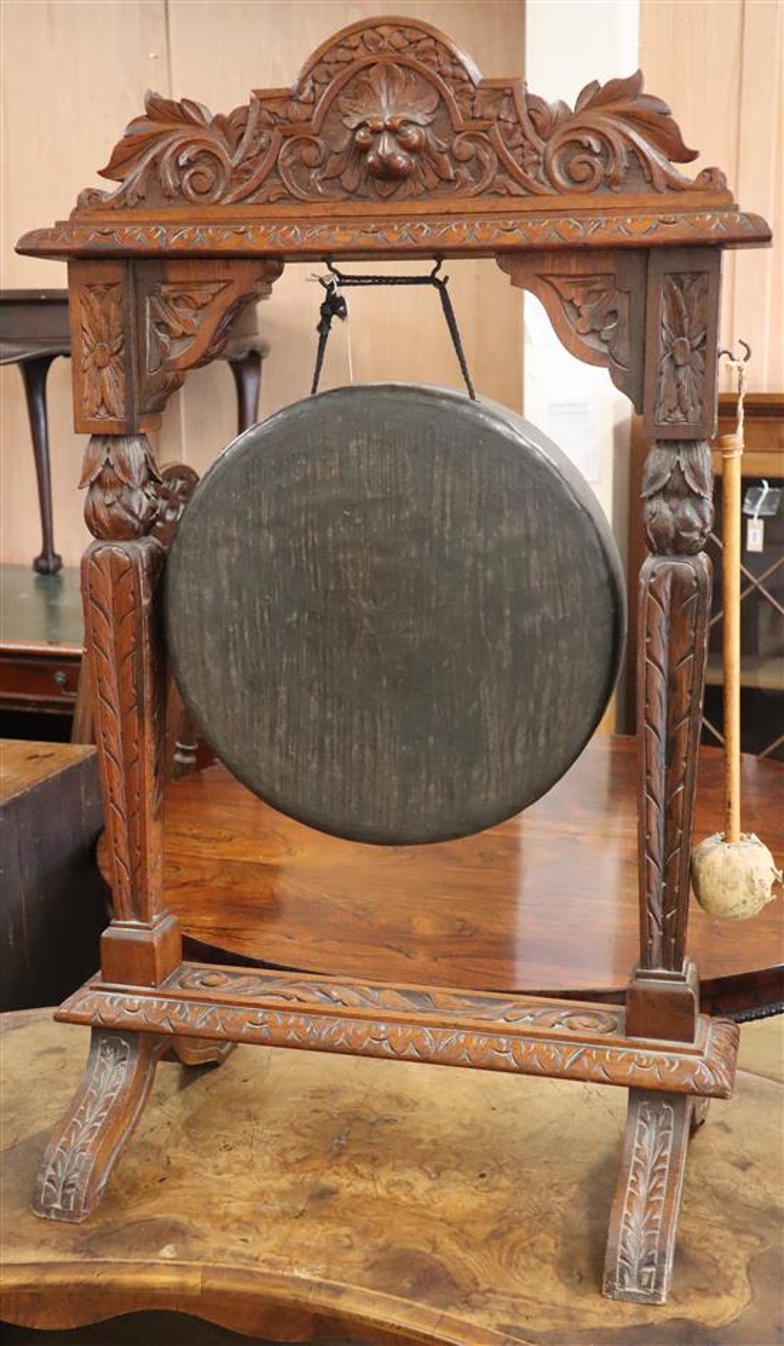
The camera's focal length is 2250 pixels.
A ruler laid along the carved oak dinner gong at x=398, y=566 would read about 1.0 m.
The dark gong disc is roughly 0.4 m across.
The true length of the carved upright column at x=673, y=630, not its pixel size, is 0.6 m.
